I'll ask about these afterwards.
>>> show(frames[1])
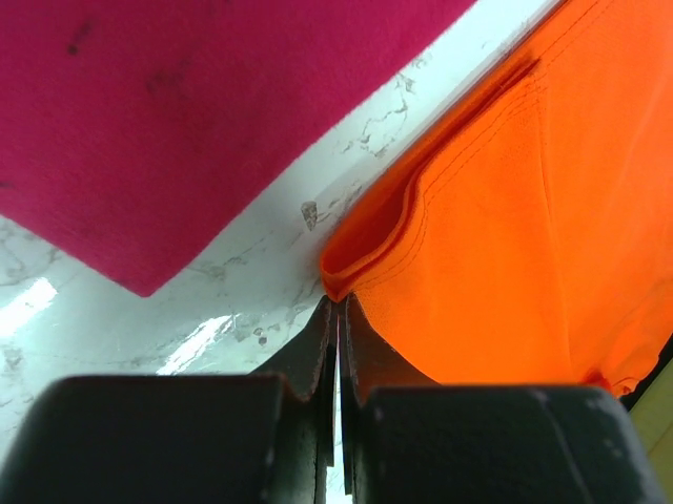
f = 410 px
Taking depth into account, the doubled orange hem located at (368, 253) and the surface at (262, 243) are 4.0 cm apart.
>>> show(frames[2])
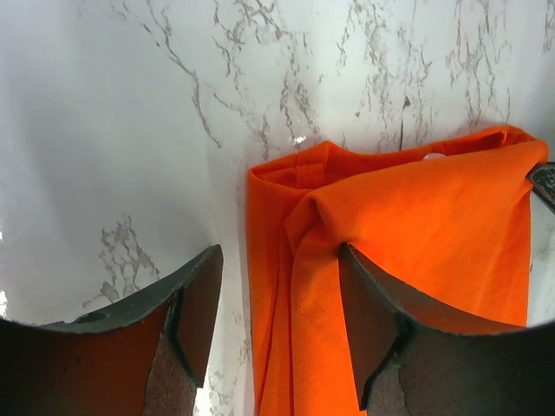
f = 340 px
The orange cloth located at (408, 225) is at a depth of 17.5 cm.
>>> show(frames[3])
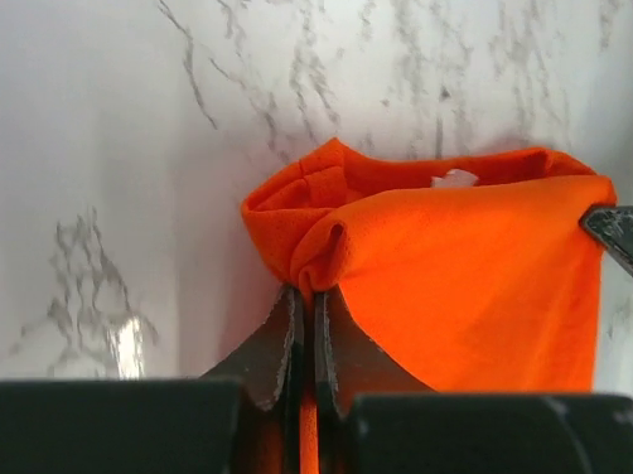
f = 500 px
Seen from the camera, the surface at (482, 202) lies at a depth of 20.2 cm.
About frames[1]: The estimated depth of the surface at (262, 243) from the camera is 13.0 cm.
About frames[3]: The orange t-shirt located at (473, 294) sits 23.0 cm from the camera.
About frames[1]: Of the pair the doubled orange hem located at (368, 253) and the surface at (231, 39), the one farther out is the doubled orange hem located at (368, 253).
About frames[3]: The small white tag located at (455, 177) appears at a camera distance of 22.0 cm.
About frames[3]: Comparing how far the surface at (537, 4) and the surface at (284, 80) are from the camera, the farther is the surface at (537, 4).
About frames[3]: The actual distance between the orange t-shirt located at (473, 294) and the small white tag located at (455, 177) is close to 5.5 cm.
